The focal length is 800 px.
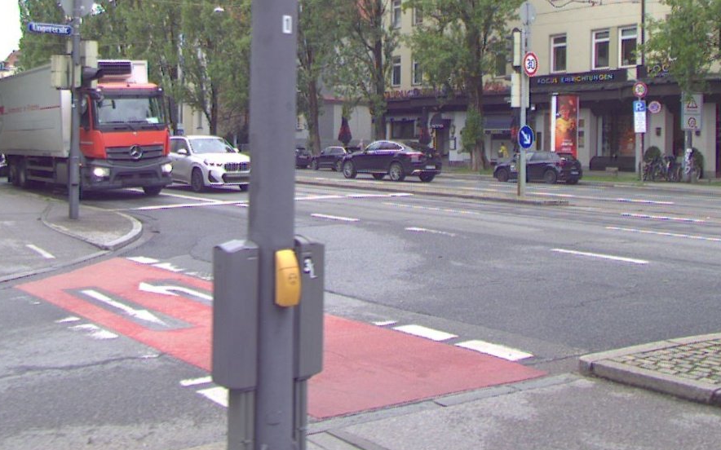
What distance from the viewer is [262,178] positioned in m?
2.76

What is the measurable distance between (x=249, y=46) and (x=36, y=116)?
73.4ft

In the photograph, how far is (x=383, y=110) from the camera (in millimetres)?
62228

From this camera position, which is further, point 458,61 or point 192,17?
point 192,17

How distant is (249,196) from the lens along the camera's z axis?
2.77 metres

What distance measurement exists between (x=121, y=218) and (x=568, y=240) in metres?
7.38

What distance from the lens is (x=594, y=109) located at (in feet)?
159

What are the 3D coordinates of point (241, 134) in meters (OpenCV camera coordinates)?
(-0.41, -0.30, 2.73)

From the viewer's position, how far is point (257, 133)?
2.75 metres

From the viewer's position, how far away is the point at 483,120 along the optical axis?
51646 millimetres

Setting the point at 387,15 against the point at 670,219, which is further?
the point at 387,15

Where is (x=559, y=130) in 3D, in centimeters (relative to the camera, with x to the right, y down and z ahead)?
(994, -467, 4195)

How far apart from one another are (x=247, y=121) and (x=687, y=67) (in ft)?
112

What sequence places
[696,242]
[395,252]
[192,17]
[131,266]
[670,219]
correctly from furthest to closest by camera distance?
[192,17] > [670,219] > [696,242] > [395,252] > [131,266]

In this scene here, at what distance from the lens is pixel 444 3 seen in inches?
1835

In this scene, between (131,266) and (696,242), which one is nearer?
(131,266)

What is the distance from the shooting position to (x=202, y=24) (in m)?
64.0

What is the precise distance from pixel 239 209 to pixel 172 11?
7820cm

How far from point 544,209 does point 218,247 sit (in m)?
8.47

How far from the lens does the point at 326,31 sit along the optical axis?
198 ft

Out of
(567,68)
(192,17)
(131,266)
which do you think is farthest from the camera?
(192,17)

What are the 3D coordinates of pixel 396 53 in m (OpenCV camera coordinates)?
(2.67, -12.55, 61.14)

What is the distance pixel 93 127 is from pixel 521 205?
422 inches
